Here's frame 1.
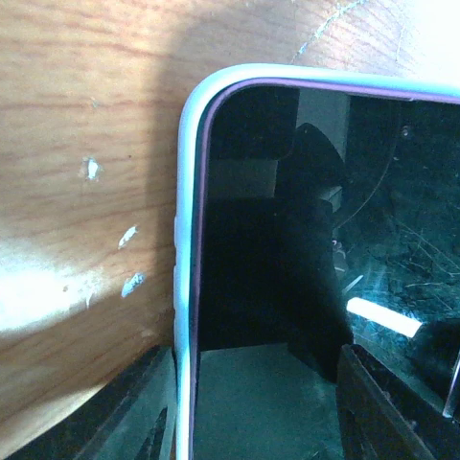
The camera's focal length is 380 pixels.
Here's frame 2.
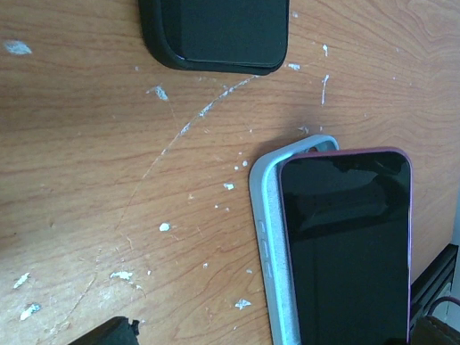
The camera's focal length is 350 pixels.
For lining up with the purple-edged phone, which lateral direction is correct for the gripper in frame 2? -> right
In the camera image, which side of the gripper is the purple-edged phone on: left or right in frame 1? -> right
